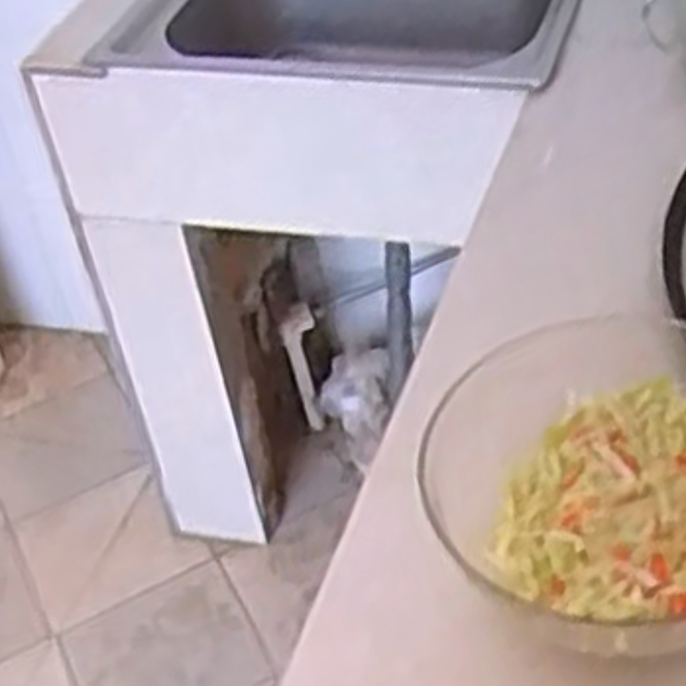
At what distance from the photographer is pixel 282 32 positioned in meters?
1.389

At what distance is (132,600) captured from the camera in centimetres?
169.1

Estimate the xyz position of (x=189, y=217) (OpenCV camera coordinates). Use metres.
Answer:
(-0.158, -0.132, 1.420)

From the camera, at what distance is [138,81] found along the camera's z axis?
51.05 inches

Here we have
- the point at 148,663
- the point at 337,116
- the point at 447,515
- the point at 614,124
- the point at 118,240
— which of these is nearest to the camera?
the point at 447,515

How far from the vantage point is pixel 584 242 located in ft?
3.413

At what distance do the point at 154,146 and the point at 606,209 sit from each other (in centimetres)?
50.4

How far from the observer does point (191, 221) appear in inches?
55.91

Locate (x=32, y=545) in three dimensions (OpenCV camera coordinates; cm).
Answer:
(-38.0, 24.6, 176.8)

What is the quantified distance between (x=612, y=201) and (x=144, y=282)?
2.014 ft

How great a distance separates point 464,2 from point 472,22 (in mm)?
23

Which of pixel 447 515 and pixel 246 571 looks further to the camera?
pixel 246 571

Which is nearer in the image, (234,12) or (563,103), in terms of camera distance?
(563,103)

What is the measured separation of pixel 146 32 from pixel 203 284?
1.083ft

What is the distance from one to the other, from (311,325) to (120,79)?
51.9cm

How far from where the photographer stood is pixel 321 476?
5.789 feet

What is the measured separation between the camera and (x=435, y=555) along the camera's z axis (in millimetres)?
814

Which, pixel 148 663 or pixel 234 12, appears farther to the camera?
pixel 148 663

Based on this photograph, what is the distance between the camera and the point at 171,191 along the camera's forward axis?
138.8 centimetres

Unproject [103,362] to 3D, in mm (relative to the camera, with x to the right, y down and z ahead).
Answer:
(-339, 25, 1992)

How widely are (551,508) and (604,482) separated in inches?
1.36

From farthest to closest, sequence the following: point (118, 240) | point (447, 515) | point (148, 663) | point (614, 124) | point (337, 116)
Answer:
point (148, 663) > point (118, 240) > point (337, 116) > point (614, 124) > point (447, 515)

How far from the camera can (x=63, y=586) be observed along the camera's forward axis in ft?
5.598
